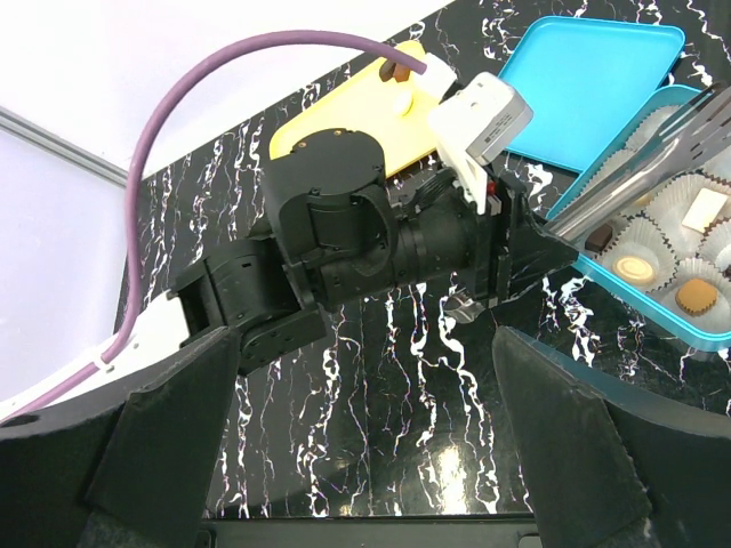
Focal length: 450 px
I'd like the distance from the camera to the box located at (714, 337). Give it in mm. 345 mm
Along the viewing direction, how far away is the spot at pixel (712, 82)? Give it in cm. 45.1 cm
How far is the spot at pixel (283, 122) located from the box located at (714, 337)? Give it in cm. 71.5 cm
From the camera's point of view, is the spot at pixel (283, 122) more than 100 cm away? no
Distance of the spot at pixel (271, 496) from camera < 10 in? no
